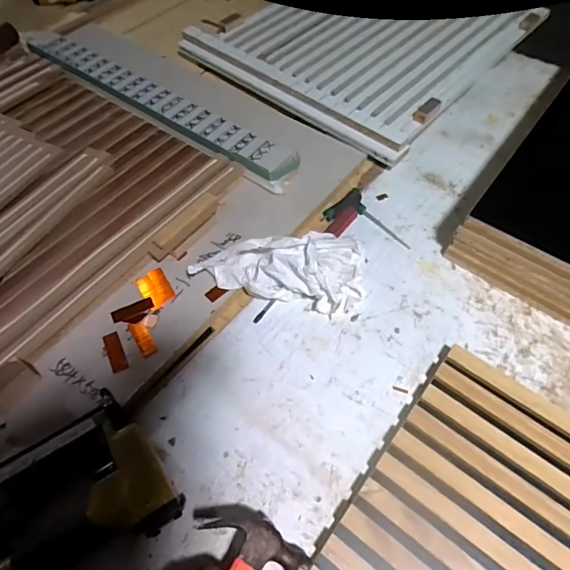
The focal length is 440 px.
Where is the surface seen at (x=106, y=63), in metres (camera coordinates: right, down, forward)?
(-0.322, -0.399, 0.786)

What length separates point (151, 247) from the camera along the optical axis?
0.571 m

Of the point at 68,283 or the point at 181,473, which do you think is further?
the point at 68,283

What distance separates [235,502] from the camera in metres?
0.446

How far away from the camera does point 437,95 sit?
0.786 metres

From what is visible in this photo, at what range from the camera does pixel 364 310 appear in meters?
0.563

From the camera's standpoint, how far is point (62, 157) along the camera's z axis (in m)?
0.658

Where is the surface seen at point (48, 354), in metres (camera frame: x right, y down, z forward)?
(-0.275, 0.081, 0.508)

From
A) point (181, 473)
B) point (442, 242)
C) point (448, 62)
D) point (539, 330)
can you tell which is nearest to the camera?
point (181, 473)

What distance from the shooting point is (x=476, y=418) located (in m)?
0.464

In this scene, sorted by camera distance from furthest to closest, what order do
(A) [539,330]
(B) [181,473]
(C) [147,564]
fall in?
1. (A) [539,330]
2. (B) [181,473]
3. (C) [147,564]

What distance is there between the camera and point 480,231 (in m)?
0.541

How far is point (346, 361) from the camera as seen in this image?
0.527 m

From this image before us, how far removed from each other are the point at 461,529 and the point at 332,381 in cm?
19.1

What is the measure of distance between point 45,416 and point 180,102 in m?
0.514

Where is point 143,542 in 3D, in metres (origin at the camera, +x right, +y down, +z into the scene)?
(-0.138, 0.250, 0.423)

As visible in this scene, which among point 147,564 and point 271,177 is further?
point 271,177

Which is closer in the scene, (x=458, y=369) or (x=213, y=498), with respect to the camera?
(x=213, y=498)

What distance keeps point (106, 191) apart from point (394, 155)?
43.9 centimetres

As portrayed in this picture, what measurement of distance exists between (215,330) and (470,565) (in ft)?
1.180

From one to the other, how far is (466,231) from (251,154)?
1.053 ft

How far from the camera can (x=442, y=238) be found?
624 mm

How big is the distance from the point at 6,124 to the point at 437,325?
73.0cm
